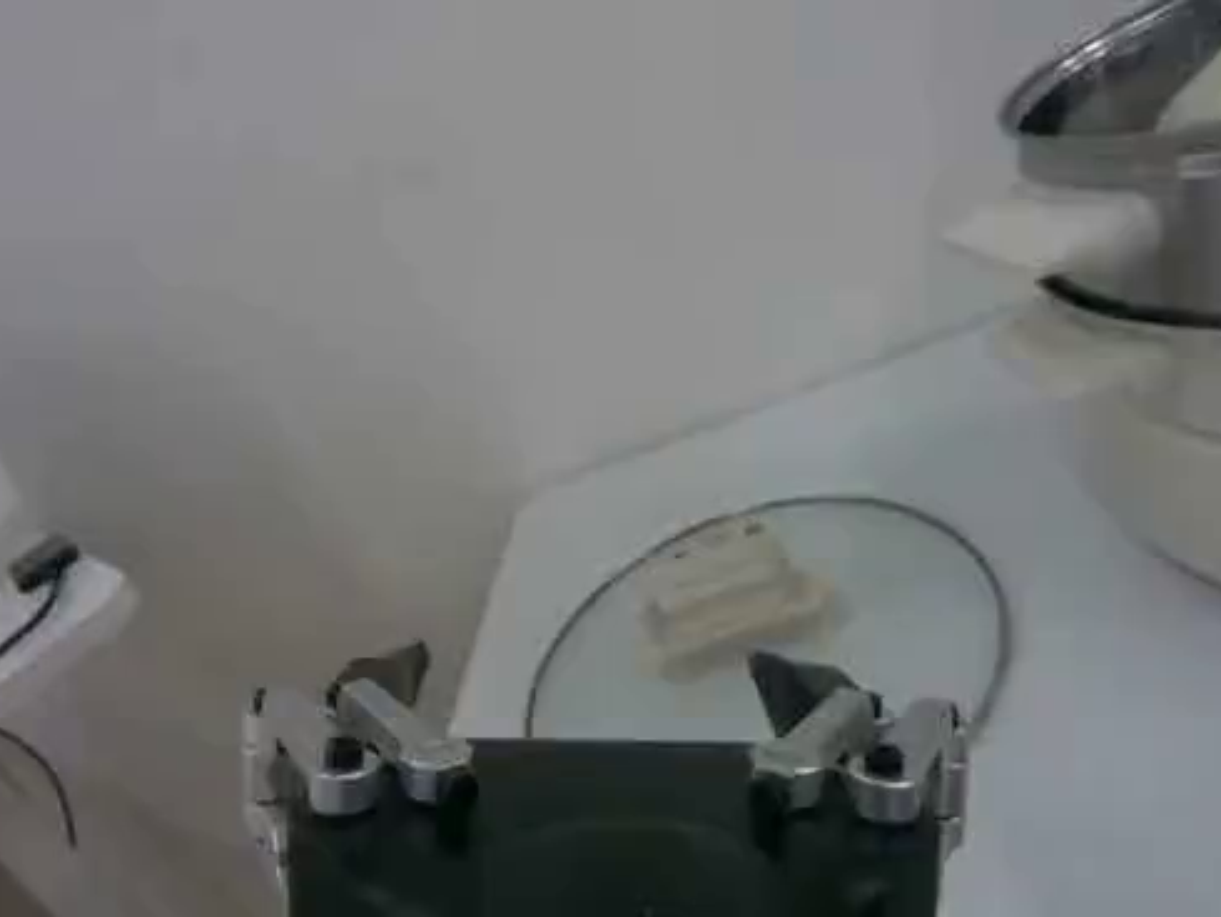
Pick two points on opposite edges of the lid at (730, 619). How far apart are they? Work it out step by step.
Physical size ~ 28.0 cm
Edge pixels: (571, 619), (1005, 619)
Apparent size = 1005 - 571 = 434 px
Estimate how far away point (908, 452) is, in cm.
58.5
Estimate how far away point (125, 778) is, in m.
1.16
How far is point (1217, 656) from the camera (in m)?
0.35
